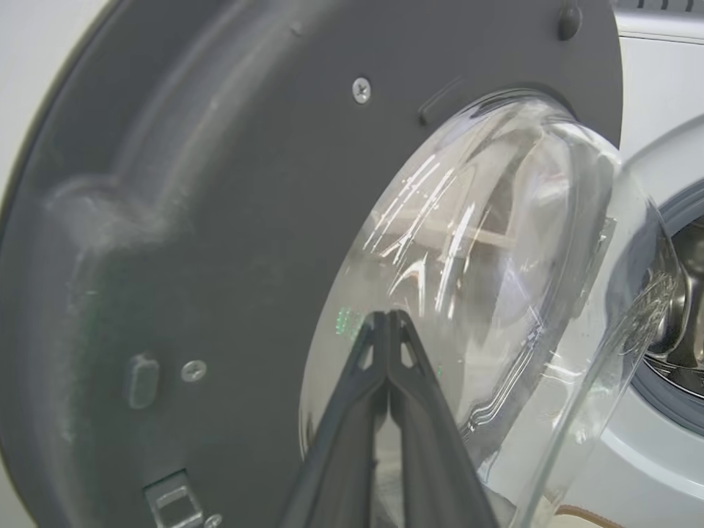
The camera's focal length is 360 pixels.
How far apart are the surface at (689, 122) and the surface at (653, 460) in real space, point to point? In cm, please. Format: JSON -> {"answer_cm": 40.6}
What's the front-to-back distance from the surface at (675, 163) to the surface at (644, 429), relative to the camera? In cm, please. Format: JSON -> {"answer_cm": 8.9}
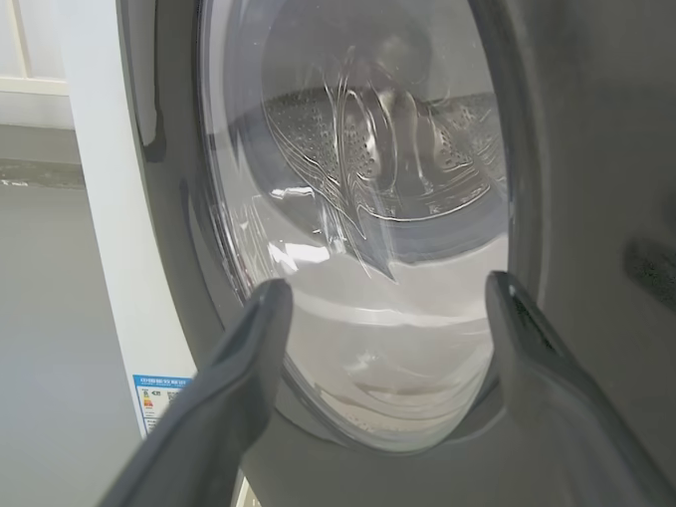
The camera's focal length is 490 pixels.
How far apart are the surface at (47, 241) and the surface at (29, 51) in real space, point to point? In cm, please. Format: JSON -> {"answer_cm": 48.8}
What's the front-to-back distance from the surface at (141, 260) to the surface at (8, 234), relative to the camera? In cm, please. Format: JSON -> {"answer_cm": 57.6}
